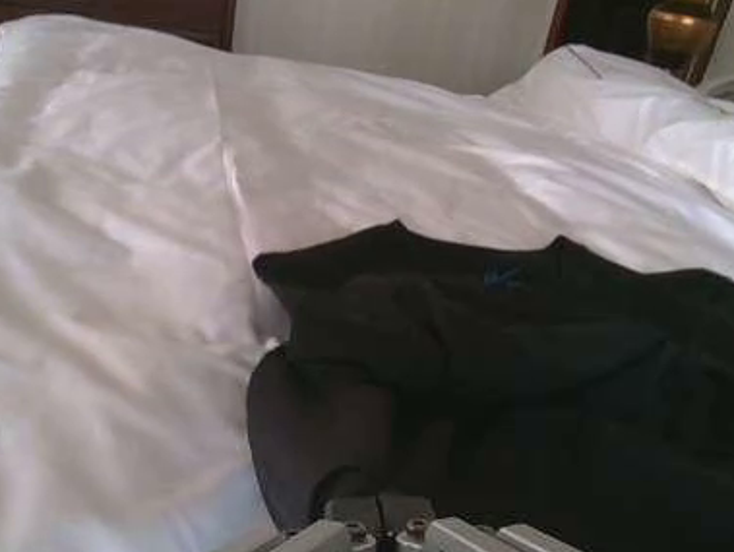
> Pick the nearer of the surface at (x=521, y=430) and the surface at (x=733, y=97).
surface at (x=521, y=430)
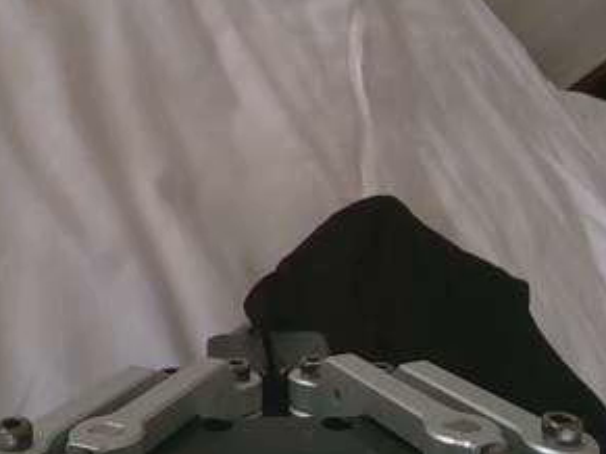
> Pick the nearer of the surface at (x=527, y=11) and the surface at (x=84, y=323).
surface at (x=84, y=323)
